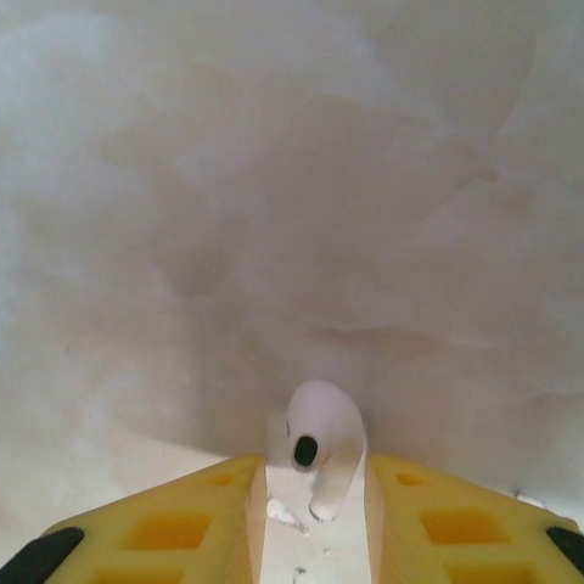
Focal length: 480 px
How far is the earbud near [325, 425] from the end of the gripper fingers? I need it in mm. 14 millimetres
